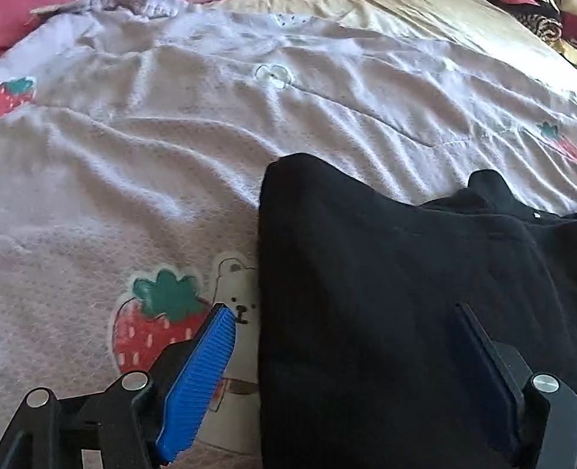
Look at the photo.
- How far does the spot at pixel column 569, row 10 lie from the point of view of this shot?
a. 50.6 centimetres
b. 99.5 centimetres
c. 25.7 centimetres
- b. 99.5 centimetres
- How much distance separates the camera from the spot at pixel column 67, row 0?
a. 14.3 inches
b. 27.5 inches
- a. 14.3 inches
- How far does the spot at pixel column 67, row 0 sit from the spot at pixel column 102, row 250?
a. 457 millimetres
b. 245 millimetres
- a. 457 millimetres
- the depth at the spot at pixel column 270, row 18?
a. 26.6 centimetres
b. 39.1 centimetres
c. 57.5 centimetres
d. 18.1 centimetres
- b. 39.1 centimetres
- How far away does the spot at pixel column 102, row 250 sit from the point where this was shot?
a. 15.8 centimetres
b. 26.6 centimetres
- a. 15.8 centimetres
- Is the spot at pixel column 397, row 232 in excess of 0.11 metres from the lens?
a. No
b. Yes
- b. Yes
